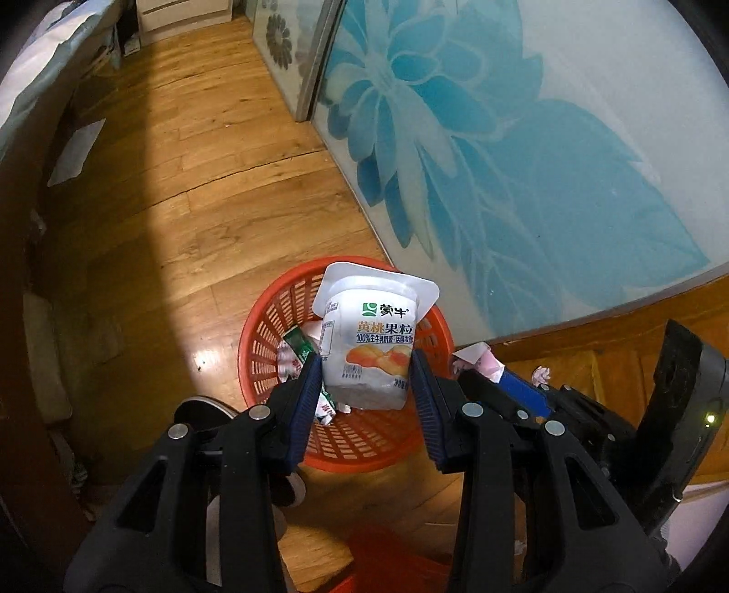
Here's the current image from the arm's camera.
From this vantage point, how far off is pixel x=400, y=147? Answer: It's 457 millimetres away.
How far from the camera would you say pixel x=290, y=354 is? Answer: 476 millimetres from the camera.
ok so the wooden floor at x=205, y=192 and the white yogurt cup at x=372, y=338, which one is further away from the camera in this shot Answer: The farther one is the wooden floor.
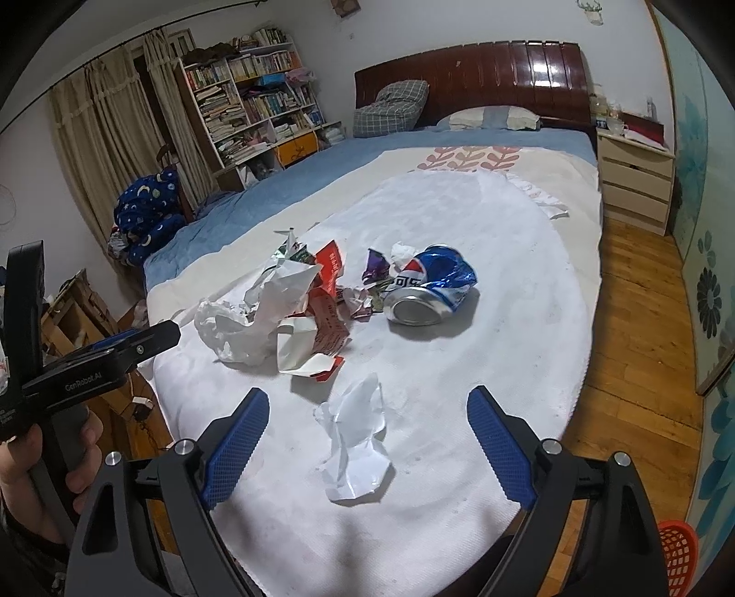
From this vantage point, how far off is the white cloth at x=506, y=257? Answer: It's 325 millimetres away.
How far from the camera would you say the crumpled white paper scrap at x=356, y=441 is? Answer: 203 millimetres from the camera.
ok so pixel x=211, y=493 and the torn red-and-white carton at x=329, y=317, which one is further away from the camera in this shot Answer: The farther one is the torn red-and-white carton at x=329, y=317.
